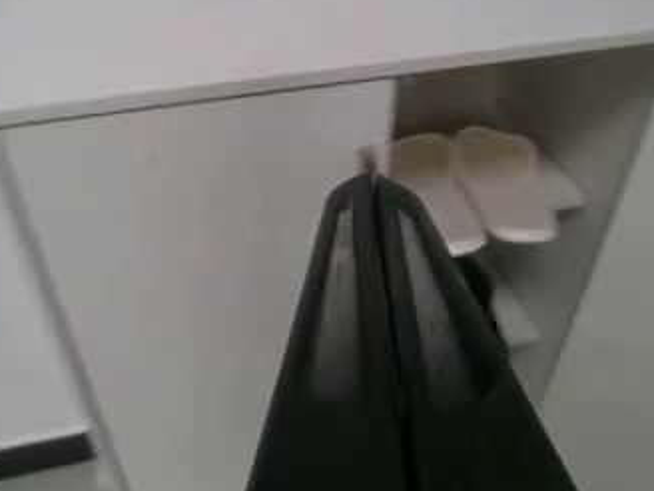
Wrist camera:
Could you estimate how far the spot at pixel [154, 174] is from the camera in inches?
13.5
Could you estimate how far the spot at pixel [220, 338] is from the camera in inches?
17.4
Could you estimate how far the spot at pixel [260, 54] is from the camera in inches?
13.4
